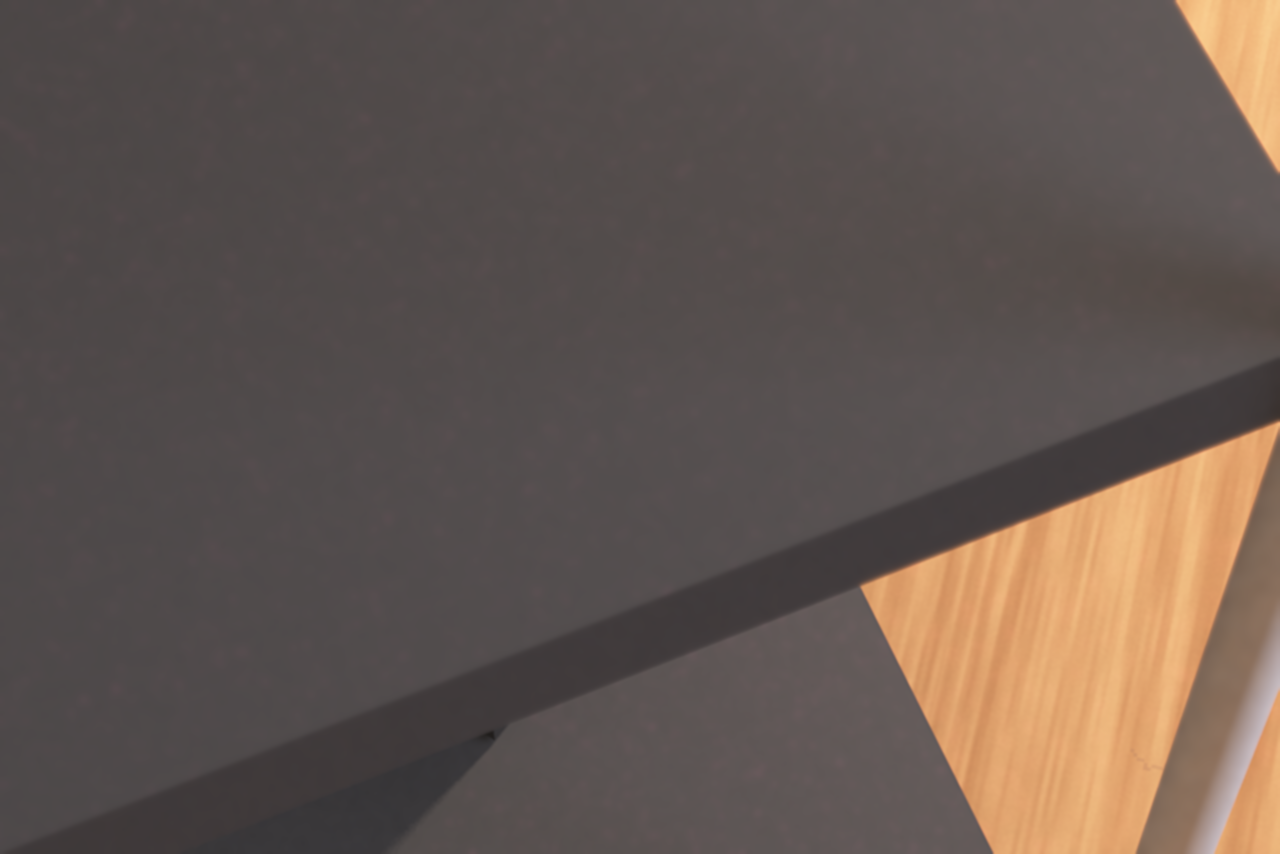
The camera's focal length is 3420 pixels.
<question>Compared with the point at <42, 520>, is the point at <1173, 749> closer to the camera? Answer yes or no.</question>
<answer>No</answer>
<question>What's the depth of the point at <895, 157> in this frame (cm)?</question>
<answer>33.5 centimetres</answer>
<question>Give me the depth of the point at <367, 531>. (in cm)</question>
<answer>31.7 centimetres</answer>
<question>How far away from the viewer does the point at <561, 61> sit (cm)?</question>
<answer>34.1 centimetres</answer>
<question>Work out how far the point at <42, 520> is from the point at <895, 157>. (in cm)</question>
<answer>9.0 centimetres</answer>
